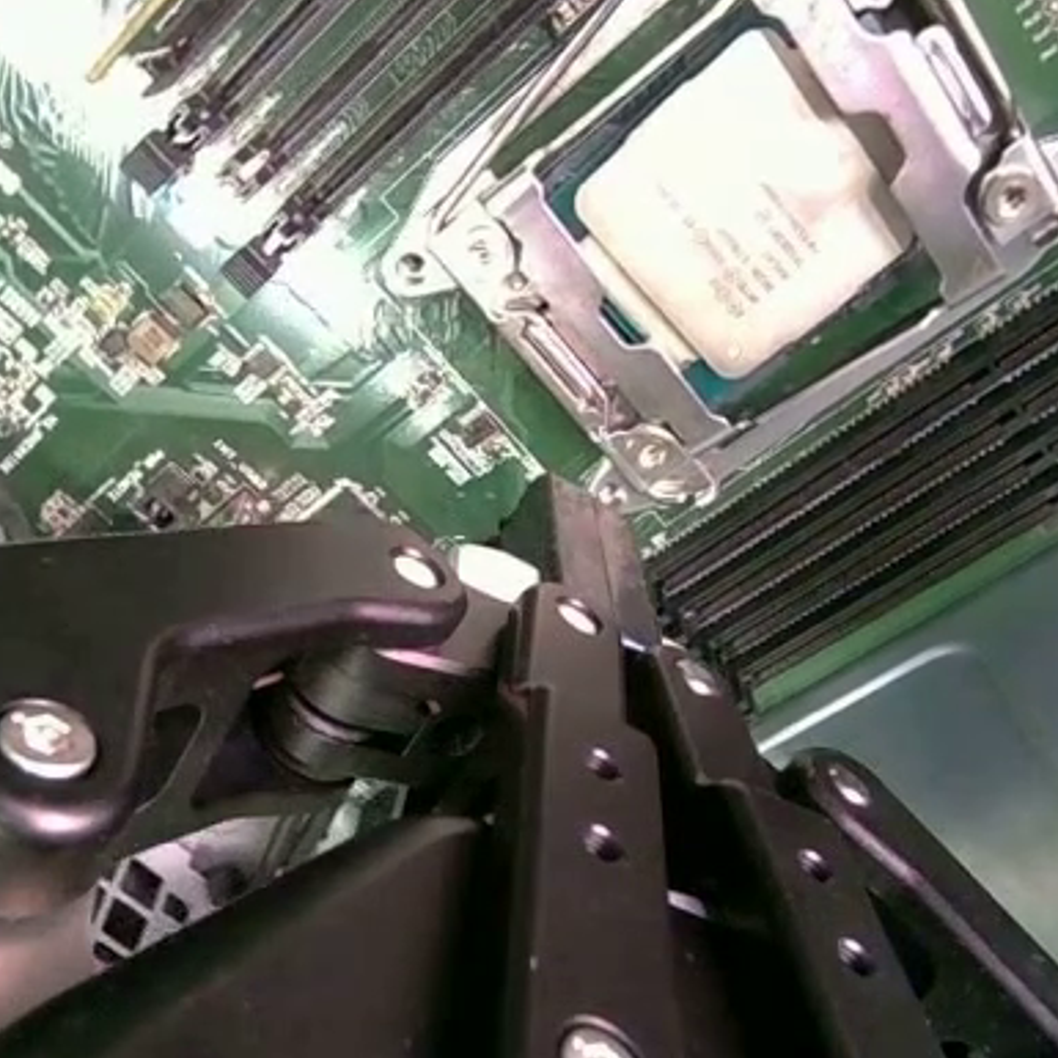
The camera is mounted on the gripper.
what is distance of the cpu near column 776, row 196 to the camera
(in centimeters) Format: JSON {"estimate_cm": 16.9}
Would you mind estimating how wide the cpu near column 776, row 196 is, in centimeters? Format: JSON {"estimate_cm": 3.9}
